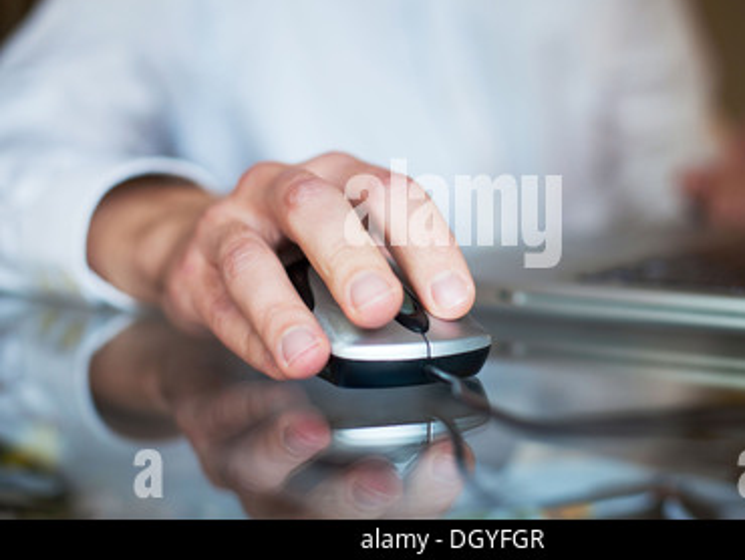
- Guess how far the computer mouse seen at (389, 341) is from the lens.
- 51.9 cm.
